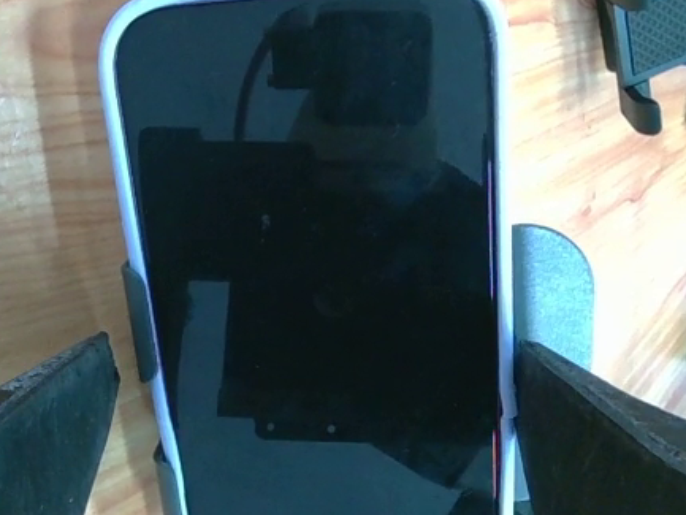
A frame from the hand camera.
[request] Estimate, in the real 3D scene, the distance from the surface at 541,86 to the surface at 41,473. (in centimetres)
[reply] 23.4 centimetres
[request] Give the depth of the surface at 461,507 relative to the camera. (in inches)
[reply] 5.8 inches
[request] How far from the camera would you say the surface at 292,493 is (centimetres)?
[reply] 14.7 centimetres
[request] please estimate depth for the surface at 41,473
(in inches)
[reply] 4.1 inches
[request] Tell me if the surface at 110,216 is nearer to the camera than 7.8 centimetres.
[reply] No
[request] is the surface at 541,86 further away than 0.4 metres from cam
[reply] No
